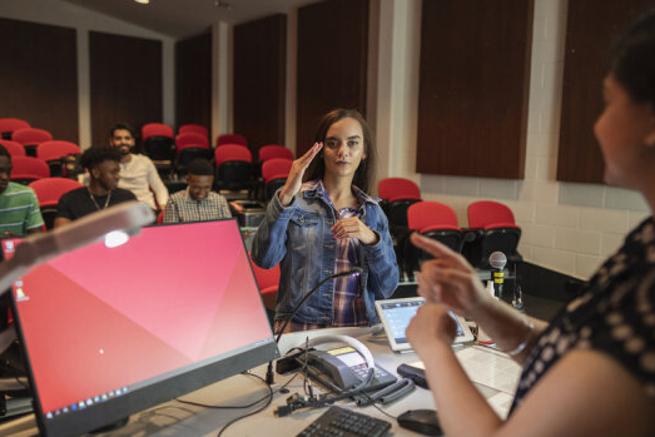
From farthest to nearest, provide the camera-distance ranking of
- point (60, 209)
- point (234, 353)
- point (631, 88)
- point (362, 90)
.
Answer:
point (362, 90) > point (60, 209) > point (234, 353) > point (631, 88)

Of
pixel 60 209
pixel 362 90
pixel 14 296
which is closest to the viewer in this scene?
pixel 14 296

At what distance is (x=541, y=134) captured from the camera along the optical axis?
16.3 feet

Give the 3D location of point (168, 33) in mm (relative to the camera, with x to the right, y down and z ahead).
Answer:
(-3271, -3819, 10389)

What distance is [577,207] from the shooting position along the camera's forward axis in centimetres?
469

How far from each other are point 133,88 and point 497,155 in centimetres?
800

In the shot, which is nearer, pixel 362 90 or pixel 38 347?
pixel 38 347

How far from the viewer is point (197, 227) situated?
115 cm

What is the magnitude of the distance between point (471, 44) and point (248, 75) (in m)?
4.42

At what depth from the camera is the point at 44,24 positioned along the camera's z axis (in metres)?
9.50

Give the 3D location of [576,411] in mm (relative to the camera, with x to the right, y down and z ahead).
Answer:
(268, 207, 529)

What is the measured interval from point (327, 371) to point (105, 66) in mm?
10397

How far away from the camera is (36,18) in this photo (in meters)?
9.47

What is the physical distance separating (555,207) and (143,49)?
8.84 meters

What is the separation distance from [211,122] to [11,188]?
21.3ft

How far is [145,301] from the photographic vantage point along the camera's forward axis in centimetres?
102

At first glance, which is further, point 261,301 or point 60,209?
point 60,209

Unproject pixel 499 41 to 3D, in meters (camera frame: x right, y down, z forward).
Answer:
(1.78, -1.84, 5.14)

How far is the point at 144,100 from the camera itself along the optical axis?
34.4 ft

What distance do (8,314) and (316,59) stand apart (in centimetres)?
683

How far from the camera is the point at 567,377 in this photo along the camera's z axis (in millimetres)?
550

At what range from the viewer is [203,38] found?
382 inches

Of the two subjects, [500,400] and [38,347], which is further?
[500,400]
